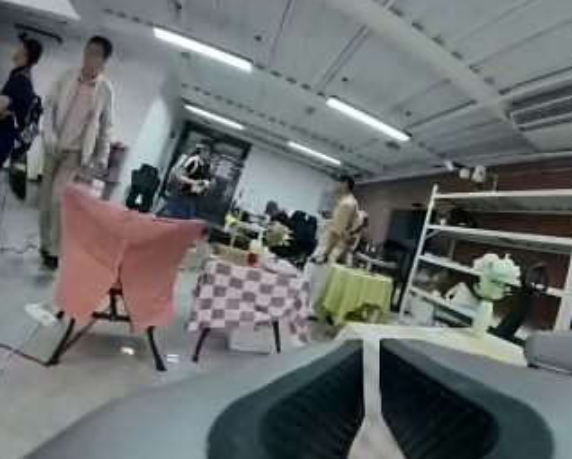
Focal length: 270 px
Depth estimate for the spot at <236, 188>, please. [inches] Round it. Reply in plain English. Along the camera's viewing axis, the spot at <236, 188> is 207in out.
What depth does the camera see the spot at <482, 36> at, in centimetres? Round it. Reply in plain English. The spot at <482, 36> has a depth from the camera of 152cm.
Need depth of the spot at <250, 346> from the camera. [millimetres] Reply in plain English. The camera sees the spot at <250, 346> at a depth of 1954mm.
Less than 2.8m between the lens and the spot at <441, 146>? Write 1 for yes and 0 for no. 0
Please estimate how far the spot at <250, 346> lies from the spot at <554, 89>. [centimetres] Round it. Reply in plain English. distance from the spot at <250, 346> to the spot at <554, 89> is roughly 347cm
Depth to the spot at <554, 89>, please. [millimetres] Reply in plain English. The range from the camera to the spot at <554, 89> is 1523mm.
